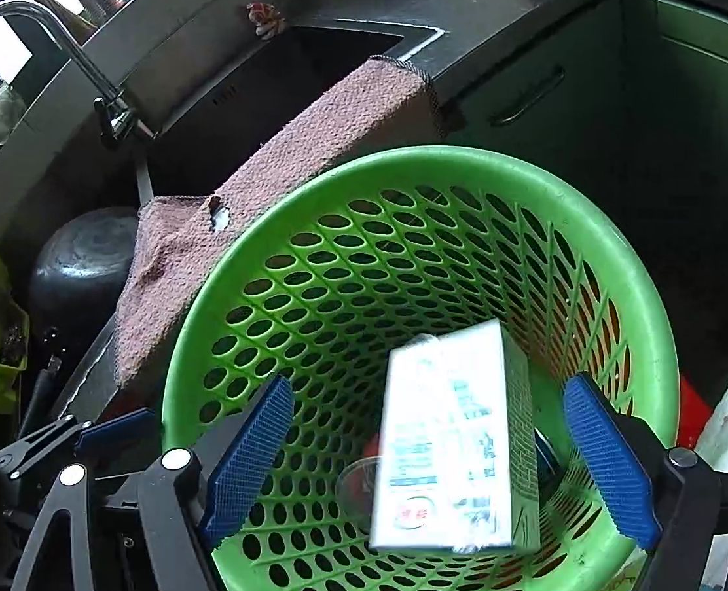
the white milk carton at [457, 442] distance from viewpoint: 183 millimeters.
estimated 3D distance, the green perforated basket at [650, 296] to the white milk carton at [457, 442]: 111 millimeters.
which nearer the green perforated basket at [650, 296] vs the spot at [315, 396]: The green perforated basket at [650, 296].
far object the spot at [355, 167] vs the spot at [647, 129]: The spot at [647, 129].
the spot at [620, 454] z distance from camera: 73 millimeters.
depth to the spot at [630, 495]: 65 millimeters.
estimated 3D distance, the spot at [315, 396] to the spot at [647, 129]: 648 millimeters.
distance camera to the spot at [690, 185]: 503 millimeters.
